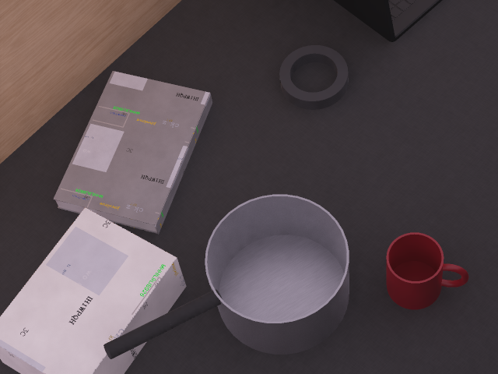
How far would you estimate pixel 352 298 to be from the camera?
1.789 metres

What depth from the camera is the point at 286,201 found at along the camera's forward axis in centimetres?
176.5

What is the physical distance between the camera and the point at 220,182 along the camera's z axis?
1.909m

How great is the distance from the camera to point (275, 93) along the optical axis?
198.4cm

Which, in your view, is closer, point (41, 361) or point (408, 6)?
point (41, 361)

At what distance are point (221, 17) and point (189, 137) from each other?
260mm

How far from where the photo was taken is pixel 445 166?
1884 mm

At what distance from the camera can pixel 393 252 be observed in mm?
1750

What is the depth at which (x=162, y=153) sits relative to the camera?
191.3cm

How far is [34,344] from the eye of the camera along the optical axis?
5.566ft

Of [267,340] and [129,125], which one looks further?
[129,125]

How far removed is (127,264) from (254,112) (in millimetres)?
367

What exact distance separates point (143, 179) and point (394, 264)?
40.6 centimetres

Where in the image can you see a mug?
[418,266]

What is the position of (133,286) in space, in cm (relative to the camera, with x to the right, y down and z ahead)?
(-16.2, 13.9, 172.7)

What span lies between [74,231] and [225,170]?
10.68 inches

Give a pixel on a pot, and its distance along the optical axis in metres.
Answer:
(268, 278), 1.814 metres

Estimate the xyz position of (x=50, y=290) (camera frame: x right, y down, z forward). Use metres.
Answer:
(-0.279, 0.145, 1.737)

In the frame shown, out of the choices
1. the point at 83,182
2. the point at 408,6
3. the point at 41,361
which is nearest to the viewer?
the point at 41,361
